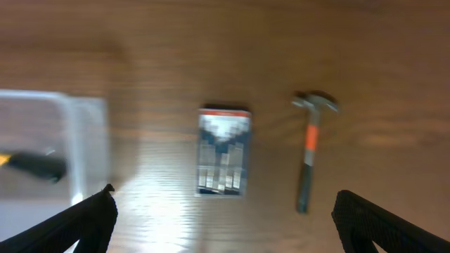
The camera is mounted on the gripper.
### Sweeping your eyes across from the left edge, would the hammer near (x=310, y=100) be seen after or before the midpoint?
after

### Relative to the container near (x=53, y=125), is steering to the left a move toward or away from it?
toward

